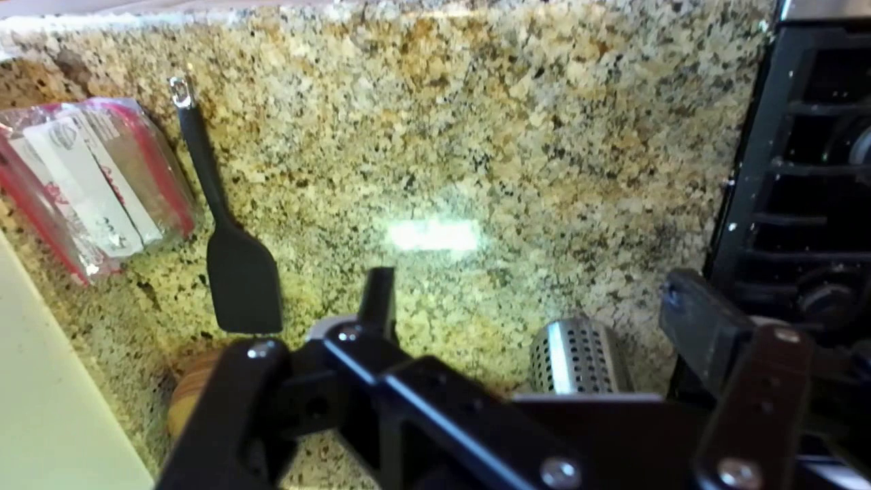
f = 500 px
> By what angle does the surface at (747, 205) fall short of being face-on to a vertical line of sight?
around 14°
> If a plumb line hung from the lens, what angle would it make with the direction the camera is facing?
around 33°
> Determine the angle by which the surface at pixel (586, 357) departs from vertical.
around 0°
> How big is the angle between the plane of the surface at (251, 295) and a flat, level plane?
around 3°
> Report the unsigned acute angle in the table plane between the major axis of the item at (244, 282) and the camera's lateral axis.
around 86°
